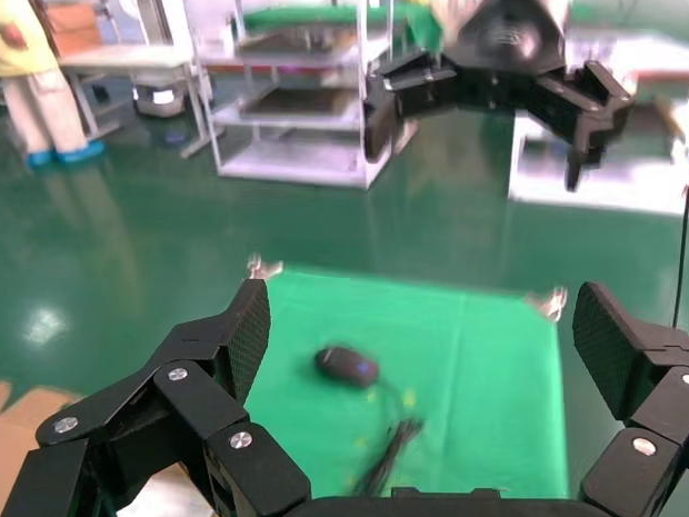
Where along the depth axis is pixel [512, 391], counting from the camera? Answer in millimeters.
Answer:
676 millimeters
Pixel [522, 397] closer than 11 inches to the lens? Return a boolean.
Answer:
false
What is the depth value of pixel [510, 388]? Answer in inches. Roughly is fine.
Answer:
27 inches
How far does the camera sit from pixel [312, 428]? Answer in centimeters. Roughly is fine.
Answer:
66 centimeters
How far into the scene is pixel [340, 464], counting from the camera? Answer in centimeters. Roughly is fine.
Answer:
61 centimeters
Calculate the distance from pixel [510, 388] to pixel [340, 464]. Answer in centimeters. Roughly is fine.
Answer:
27 centimeters
